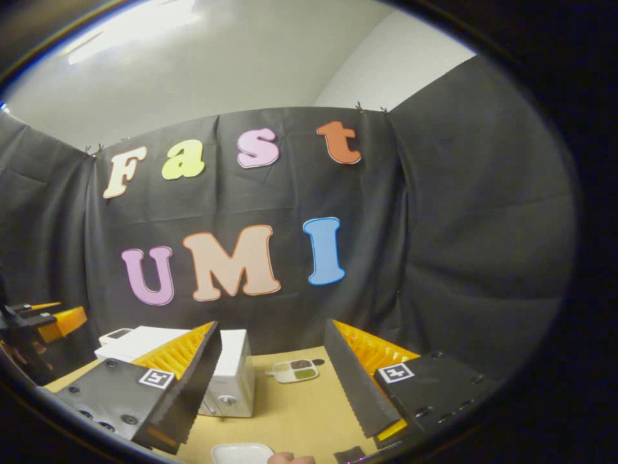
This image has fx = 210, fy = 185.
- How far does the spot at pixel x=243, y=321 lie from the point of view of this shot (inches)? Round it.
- Estimated at 31 inches.
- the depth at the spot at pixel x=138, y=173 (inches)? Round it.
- I'd say 27 inches.
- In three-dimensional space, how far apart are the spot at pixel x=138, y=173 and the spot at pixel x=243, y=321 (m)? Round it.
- roughly 0.92 metres
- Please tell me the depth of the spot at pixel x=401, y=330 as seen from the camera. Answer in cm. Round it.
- It's roughly 92 centimetres from the lens.
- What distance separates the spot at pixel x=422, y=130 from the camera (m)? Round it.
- The camera is 0.81 metres from the spot at pixel x=422, y=130.
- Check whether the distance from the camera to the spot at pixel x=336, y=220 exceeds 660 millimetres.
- Yes
